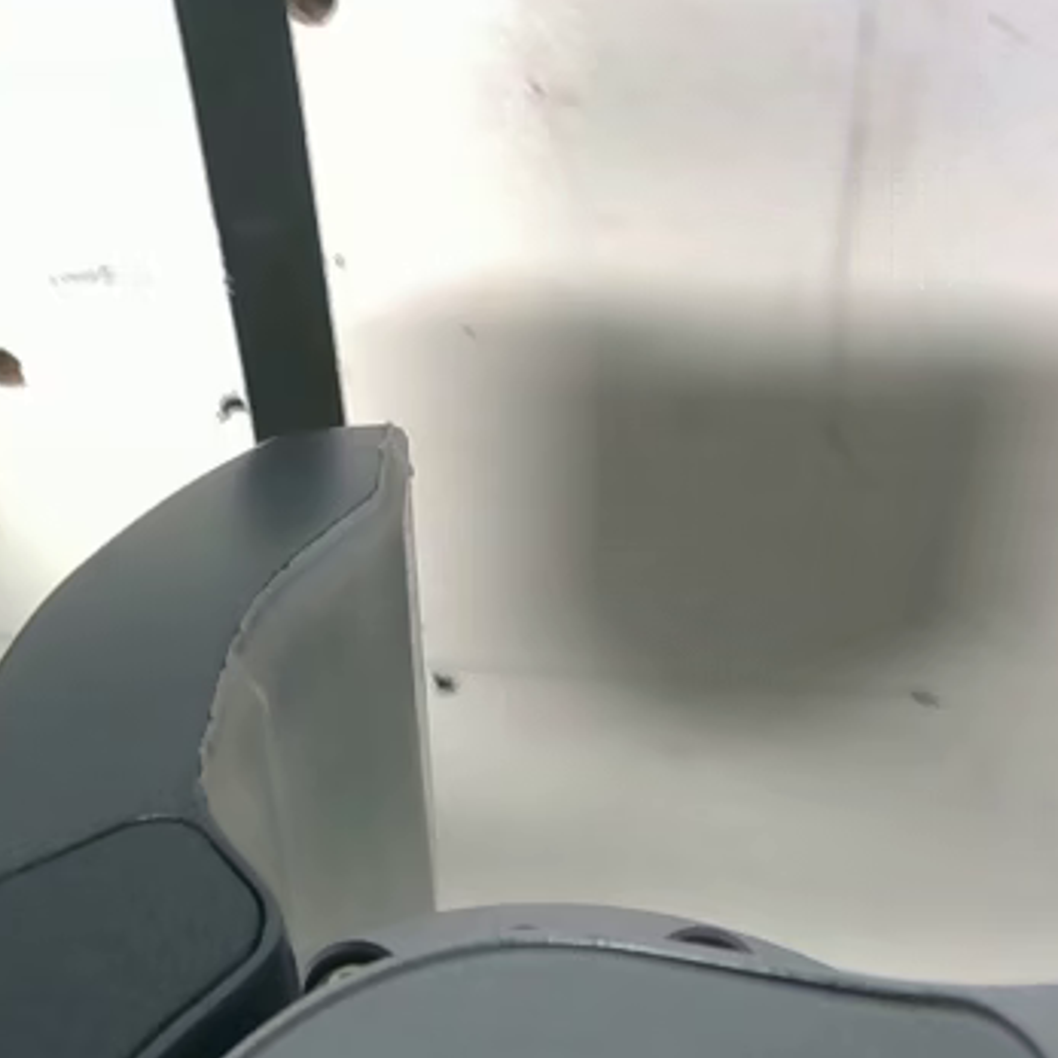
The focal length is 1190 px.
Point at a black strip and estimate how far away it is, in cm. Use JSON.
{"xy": [260, 184], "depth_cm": 21.5}
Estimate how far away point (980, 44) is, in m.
0.18
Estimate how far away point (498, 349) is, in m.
0.22
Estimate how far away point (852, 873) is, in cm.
28.1
